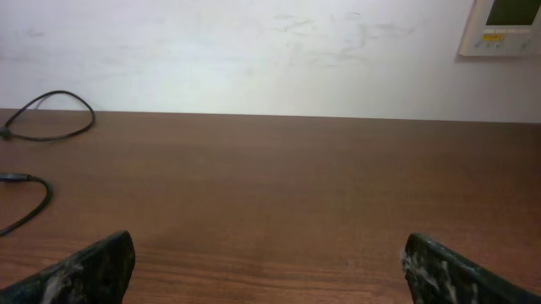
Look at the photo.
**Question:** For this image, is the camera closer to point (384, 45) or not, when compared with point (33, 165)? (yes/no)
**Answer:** No

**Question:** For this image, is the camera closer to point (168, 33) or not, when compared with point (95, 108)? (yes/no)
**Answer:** Yes

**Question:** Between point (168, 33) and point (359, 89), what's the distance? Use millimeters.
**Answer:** ~419 mm

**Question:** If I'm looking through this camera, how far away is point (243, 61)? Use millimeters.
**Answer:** ~582 mm

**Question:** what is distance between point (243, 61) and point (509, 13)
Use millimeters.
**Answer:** ~506 mm

